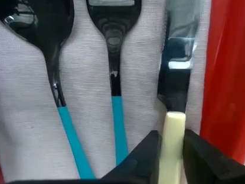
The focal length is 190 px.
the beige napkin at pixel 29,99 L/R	left
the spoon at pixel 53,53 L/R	left
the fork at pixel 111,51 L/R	left
